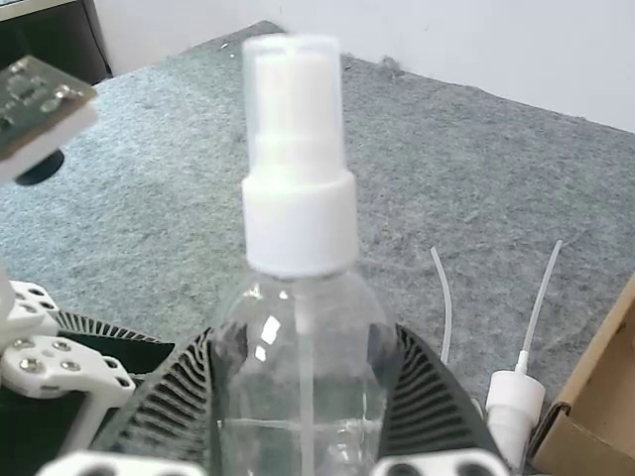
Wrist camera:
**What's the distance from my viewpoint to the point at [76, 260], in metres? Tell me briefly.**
It's 0.408 metres away.

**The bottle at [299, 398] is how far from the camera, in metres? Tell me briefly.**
0.099 metres from the camera.

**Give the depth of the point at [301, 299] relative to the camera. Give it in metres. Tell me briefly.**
I'd say 0.094 metres.

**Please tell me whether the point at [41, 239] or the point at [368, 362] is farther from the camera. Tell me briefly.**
It would be the point at [41, 239].

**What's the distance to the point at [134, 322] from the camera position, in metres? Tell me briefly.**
0.350 metres or so.

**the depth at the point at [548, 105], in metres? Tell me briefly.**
Estimated at 0.579 metres.

